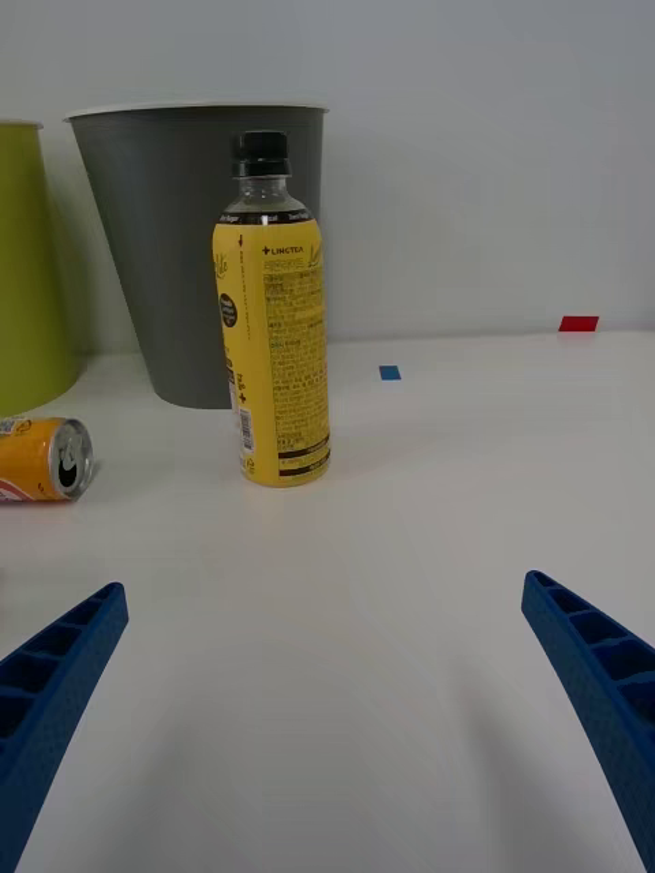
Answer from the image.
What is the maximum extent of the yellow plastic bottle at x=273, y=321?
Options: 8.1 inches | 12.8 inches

8.1 inches

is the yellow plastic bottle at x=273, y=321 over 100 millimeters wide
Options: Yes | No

No

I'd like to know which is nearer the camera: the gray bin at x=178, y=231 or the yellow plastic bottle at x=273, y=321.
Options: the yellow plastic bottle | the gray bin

the yellow plastic bottle

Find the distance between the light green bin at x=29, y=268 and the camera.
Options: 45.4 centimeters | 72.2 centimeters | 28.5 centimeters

45.4 centimeters

